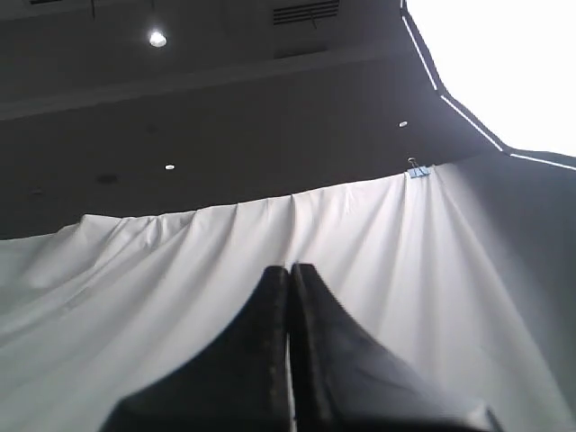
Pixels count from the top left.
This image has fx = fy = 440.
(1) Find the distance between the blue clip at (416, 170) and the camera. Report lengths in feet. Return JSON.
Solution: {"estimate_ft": 3.4}
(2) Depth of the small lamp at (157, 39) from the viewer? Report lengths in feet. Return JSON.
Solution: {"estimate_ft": 5.7}
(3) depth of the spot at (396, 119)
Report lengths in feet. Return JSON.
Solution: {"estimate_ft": 7.8}
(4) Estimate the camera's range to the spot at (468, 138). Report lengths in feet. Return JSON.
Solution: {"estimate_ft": 8.6}
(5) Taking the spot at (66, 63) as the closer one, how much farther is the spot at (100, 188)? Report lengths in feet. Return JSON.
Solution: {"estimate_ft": 1.4}
